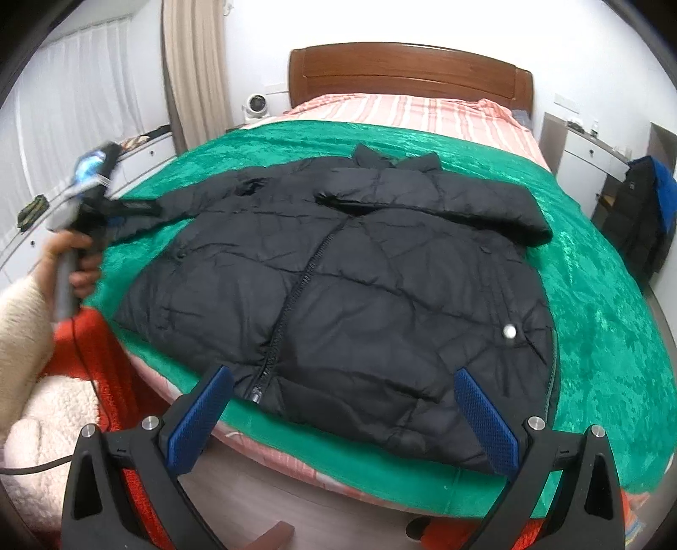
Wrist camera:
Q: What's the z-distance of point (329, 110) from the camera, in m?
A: 1.371
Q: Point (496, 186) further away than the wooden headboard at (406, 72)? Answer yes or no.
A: no
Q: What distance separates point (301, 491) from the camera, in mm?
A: 563
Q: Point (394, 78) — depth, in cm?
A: 141.0
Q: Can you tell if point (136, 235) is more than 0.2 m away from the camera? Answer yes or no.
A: yes
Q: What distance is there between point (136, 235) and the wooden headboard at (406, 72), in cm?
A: 197.1
